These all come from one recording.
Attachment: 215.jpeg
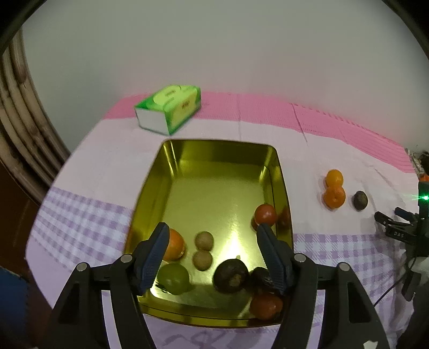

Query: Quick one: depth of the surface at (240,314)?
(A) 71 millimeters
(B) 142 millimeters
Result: (B) 142 millimeters
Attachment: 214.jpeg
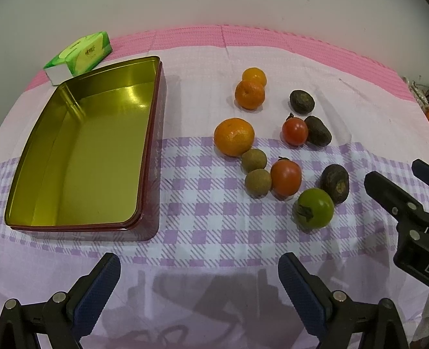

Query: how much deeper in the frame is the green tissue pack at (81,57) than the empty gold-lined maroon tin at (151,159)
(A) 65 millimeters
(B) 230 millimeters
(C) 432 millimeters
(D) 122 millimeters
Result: (D) 122 millimeters
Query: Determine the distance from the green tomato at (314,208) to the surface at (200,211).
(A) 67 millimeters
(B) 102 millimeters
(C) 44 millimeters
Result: (B) 102 millimeters
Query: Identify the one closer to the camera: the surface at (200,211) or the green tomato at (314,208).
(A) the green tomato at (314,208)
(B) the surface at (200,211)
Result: (A) the green tomato at (314,208)
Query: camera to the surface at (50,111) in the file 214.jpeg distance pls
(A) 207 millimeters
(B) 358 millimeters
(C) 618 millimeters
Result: (A) 207 millimeters
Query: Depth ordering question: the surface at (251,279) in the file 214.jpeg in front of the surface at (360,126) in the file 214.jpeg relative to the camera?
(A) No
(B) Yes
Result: (B) Yes
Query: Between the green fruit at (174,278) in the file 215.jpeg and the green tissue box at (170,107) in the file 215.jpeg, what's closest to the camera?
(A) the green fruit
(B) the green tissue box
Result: (A) the green fruit
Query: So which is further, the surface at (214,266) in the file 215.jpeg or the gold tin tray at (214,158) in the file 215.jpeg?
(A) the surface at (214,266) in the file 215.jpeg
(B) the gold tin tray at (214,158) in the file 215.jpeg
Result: (B) the gold tin tray at (214,158) in the file 215.jpeg
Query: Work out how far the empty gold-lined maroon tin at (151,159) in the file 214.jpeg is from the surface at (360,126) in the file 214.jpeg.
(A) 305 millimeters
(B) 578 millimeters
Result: (A) 305 millimeters
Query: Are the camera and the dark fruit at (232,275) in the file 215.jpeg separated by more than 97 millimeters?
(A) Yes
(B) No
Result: (A) Yes
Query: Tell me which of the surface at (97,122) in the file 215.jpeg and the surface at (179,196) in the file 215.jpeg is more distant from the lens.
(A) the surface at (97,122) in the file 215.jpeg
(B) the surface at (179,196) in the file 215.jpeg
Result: (A) the surface at (97,122) in the file 215.jpeg
